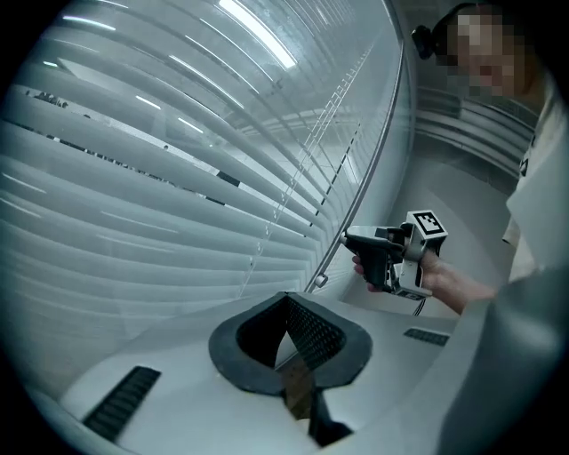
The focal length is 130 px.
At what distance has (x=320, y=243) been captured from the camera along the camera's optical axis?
10.55 inches

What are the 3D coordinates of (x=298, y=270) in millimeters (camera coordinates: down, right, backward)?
(86, 26, -256)

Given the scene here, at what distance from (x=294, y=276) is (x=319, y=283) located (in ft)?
0.189

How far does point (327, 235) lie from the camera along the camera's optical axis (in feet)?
0.872

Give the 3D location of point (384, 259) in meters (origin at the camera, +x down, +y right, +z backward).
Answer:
(0.057, 0.179, -0.206)

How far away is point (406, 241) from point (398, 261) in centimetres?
3.8

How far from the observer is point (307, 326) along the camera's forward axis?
75 mm

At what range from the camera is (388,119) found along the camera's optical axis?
250 millimetres

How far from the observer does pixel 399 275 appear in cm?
17.7

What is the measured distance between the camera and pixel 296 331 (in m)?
0.086

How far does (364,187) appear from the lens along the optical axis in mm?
268

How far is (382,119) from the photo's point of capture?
241mm

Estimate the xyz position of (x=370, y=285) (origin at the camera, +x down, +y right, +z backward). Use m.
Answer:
(0.116, 0.170, -0.228)

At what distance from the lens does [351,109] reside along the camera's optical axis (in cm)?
18.5
